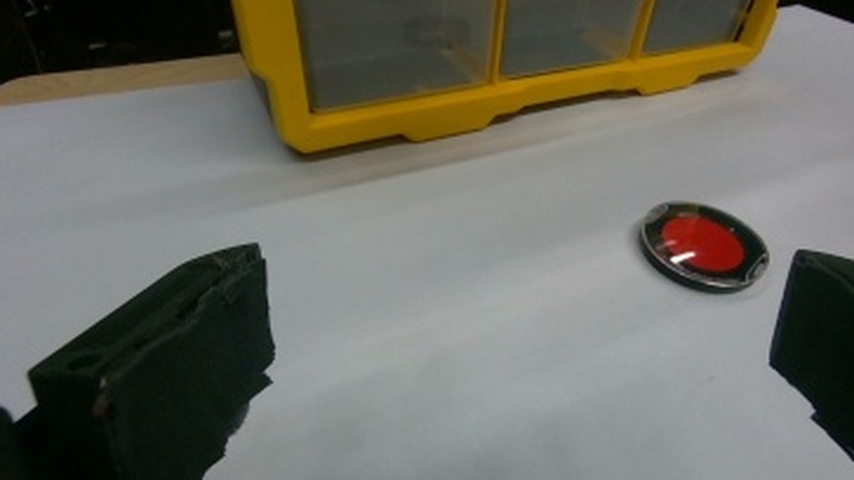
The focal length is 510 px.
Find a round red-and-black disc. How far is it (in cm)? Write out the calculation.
Pixel: (706, 252)
Edges: (640, 230), (766, 266)
Apparent span = √((766 − 640)² + (266 − 230)²) = 131 px
Physical span ≈ 6.2 cm
Depth = focal length × physical span ÷ apparent span = 510 × 6.2 ÷ 131 = 24.1 cm
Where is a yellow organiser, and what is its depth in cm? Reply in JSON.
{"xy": [394, 50], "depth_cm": 28.2}
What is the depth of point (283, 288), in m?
0.223
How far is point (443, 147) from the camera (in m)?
0.317
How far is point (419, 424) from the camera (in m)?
0.180
